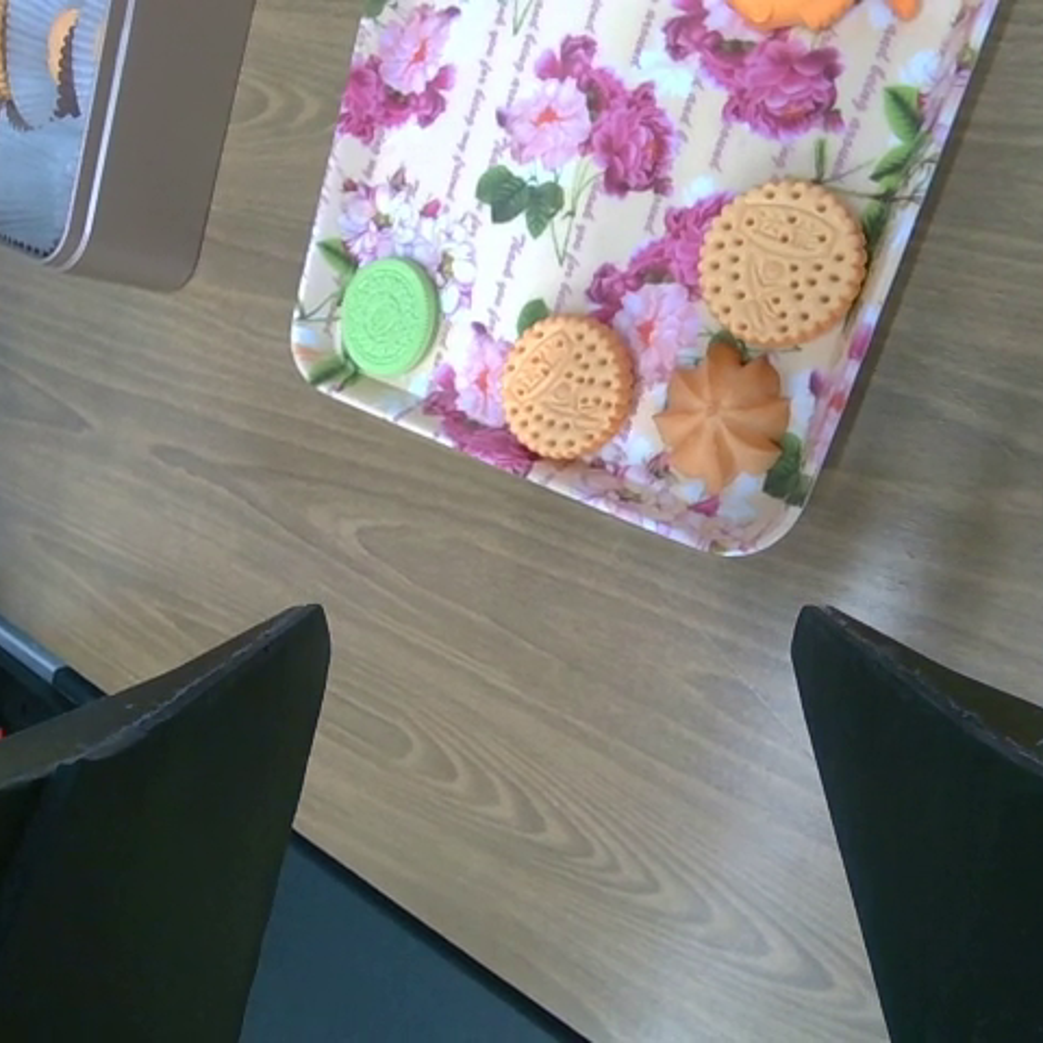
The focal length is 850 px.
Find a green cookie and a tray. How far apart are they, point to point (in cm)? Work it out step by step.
Green cookie: pixel (392, 294), depth ≈ 31.5 cm
Tray: pixel (537, 151), depth ≈ 28.7 cm
Offset across the image ≈ 6.8 cm
Depth offset = 31.5 - 28.7 = 2.8 cm
Distance = √(offset across the image² + depth offset²) = √(6.8² + 2.8²) = 7.4 cm
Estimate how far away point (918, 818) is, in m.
0.102
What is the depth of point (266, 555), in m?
0.376
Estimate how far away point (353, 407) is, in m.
0.343
